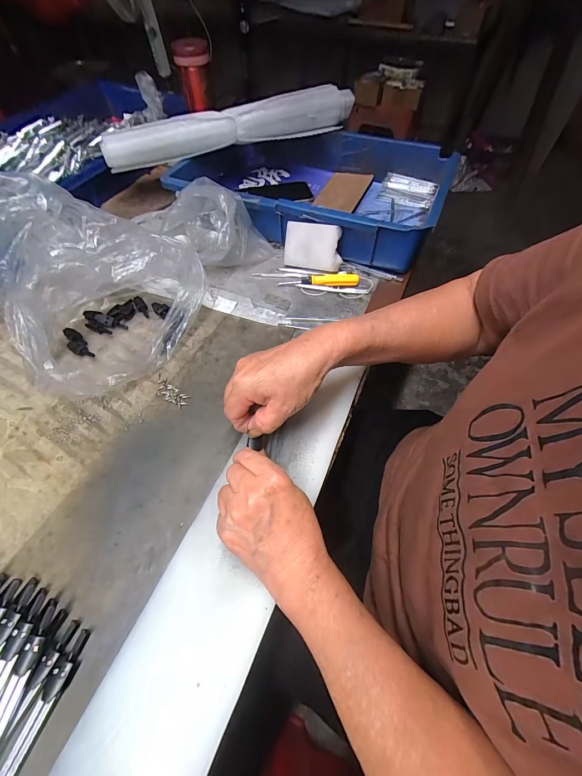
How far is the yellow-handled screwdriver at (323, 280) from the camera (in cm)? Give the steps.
Opposite edges: (295, 281), (359, 280)
Real size parallel to the image plane ≈ 9.6 cm
Apparent size = sqrt((359 - 295)^2 + (281 - 280)^2) = 64 px
Focal length ≈ 320 px
Depth = focal length * real size / apparent size = 320 * 9.6 / 64 = 48.0 cm
